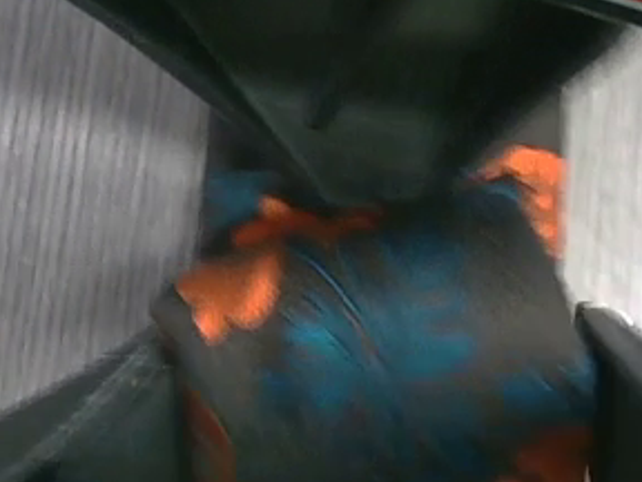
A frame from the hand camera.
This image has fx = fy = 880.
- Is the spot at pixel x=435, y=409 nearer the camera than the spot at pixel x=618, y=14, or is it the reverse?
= spot at pixel x=618, y=14
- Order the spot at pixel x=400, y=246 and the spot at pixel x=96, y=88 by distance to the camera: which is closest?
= spot at pixel x=400, y=246
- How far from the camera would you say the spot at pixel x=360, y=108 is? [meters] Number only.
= 0.121
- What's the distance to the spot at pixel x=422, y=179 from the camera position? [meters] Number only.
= 0.132
